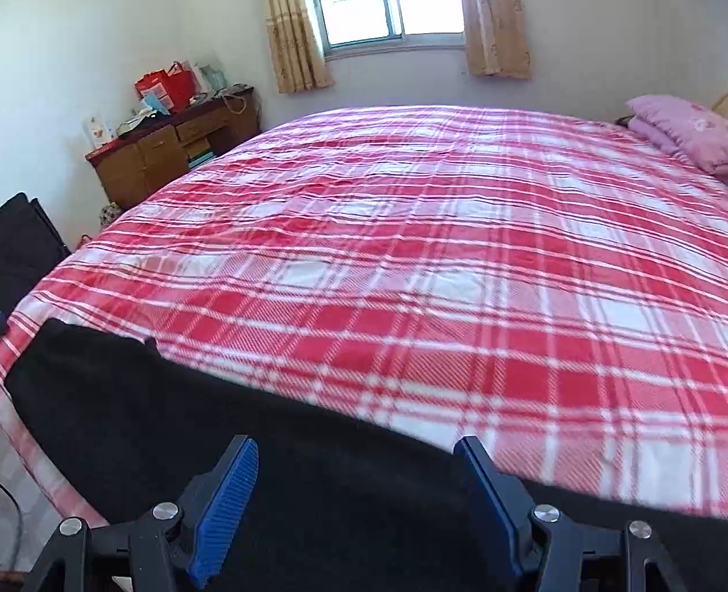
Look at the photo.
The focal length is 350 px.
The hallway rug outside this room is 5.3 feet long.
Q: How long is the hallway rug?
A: 5.3 feet
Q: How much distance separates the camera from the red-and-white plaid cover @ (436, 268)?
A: 1.2 feet
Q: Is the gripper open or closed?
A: The gripper is open.
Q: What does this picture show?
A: A bedroom with a large bed under a plaid cover, a dark cloth along its near edge, a wooden desk and a curtained window behind, and two gripper fingers in the foreground.
